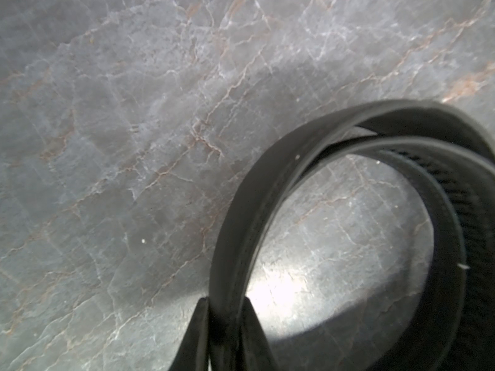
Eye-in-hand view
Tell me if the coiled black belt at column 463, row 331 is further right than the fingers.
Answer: Yes
